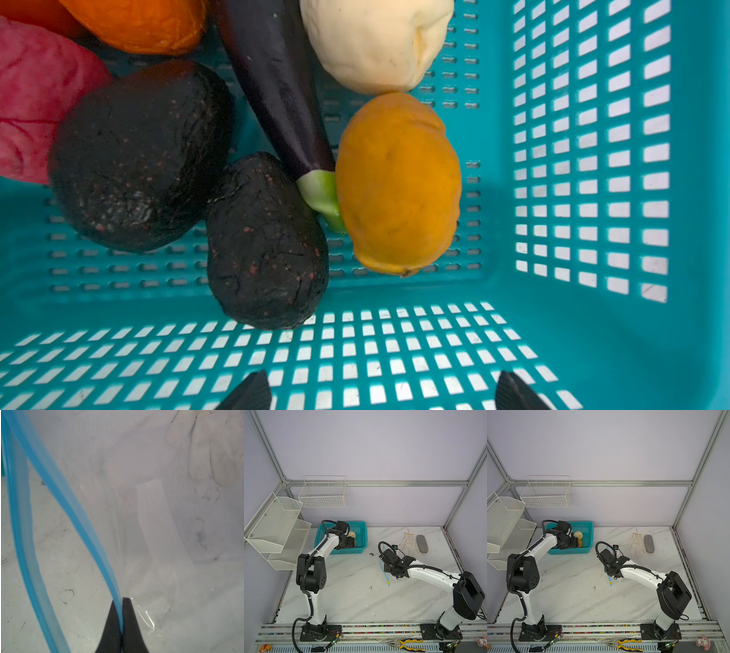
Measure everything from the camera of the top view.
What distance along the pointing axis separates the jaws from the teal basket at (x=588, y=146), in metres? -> 0.083 m.
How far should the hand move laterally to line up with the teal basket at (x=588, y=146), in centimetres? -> Right by 10.1 cm.
